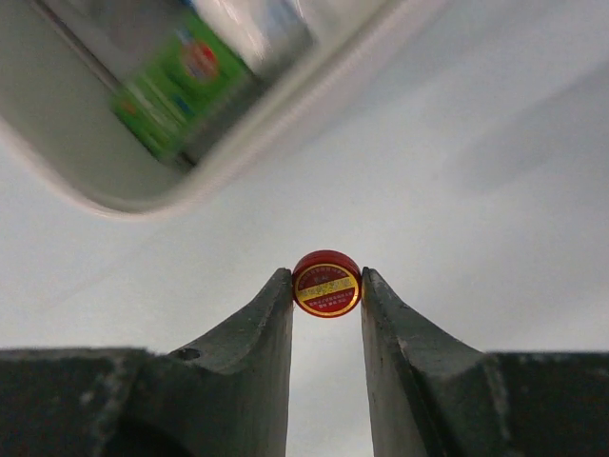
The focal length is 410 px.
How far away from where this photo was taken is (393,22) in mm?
111

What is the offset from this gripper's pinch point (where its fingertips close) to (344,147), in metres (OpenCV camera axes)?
(0.012, -0.059, 0.057)

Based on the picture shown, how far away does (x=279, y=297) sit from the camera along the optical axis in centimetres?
11.3

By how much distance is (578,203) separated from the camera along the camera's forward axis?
19.4 centimetres

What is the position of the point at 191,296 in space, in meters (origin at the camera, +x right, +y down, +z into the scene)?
(-0.066, 0.040, 0.244)

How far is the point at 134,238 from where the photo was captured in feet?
0.785

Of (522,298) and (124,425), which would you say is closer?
(124,425)

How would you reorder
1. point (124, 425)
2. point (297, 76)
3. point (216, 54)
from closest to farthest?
point (124, 425) < point (297, 76) < point (216, 54)

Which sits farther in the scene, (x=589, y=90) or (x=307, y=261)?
(x=589, y=90)

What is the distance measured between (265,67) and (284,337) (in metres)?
0.123

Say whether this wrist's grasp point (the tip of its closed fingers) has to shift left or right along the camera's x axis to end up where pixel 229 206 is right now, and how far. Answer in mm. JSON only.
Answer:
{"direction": "left", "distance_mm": 49}

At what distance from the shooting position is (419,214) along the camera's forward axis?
209mm

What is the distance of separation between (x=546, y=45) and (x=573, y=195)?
7.3 cm

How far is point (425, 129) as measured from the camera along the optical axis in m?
0.198

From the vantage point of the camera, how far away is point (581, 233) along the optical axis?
19.8 centimetres

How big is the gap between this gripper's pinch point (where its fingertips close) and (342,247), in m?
0.073

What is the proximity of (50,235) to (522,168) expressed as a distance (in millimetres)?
264

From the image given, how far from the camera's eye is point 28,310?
10.47 inches

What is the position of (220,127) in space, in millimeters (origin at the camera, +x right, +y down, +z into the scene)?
(-39, -47, 194)

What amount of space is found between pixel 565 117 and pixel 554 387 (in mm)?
197

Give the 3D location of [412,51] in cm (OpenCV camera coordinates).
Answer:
(5.1, -8.3, 18.9)

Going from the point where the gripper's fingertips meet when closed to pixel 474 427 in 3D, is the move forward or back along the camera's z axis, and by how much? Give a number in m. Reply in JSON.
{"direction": "back", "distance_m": 0.109}

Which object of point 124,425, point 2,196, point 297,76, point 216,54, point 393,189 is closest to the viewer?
point 124,425

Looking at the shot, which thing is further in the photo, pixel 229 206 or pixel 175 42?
pixel 229 206

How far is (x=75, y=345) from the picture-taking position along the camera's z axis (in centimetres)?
26.7

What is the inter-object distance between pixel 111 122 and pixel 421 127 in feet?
0.465

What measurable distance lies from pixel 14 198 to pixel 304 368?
196 mm
